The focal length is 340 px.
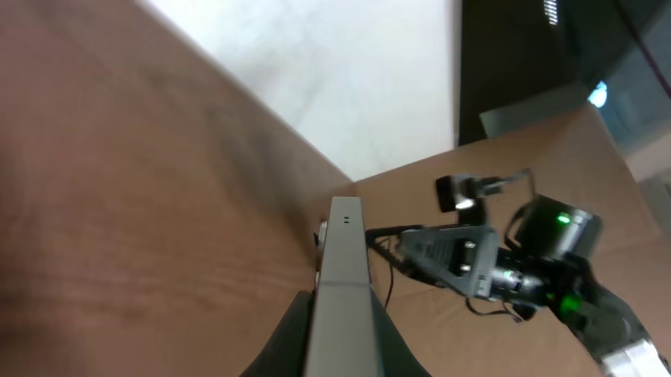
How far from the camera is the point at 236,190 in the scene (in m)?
0.470

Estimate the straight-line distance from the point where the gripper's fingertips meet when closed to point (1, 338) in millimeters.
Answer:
217

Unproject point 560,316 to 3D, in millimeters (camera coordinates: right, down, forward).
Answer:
(229, 133, 349)

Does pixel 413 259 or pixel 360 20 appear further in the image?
pixel 360 20

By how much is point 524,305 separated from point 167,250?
373 millimetres

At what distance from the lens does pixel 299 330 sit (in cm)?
6.9

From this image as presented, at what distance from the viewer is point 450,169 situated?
1.123 m

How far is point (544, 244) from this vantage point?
0.354 meters

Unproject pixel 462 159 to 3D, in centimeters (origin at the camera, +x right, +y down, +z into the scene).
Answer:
(40.6, -9.5, 111.4)

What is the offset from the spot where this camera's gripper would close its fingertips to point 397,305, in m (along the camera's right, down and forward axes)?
(0.186, 0.333, 0.974)

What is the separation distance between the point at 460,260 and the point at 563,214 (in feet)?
0.436

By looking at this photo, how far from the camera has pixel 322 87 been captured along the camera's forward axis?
0.645 metres

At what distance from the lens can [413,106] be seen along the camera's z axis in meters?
0.805

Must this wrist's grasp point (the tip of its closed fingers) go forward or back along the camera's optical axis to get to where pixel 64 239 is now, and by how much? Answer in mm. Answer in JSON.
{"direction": "forward", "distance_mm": 140}

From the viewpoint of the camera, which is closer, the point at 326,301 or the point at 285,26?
the point at 326,301

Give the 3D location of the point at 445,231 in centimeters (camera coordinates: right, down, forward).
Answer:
(9.6, 3.9, 30.8)

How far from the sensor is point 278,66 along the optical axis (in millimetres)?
562

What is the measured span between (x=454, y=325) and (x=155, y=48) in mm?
1000

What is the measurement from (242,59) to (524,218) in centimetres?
45.0

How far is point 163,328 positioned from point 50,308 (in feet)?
0.307

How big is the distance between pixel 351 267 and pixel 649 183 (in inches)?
161.03

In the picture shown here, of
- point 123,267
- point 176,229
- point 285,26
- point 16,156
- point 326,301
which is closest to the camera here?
point 326,301

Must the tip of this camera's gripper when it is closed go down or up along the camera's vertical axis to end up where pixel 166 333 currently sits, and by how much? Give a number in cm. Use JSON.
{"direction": "down", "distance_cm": 9.2}

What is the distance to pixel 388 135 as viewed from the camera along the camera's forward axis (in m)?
0.926

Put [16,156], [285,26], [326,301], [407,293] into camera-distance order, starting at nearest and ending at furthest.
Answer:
[326,301], [16,156], [285,26], [407,293]

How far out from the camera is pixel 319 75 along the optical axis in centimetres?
61.1

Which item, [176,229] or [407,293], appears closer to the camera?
[176,229]
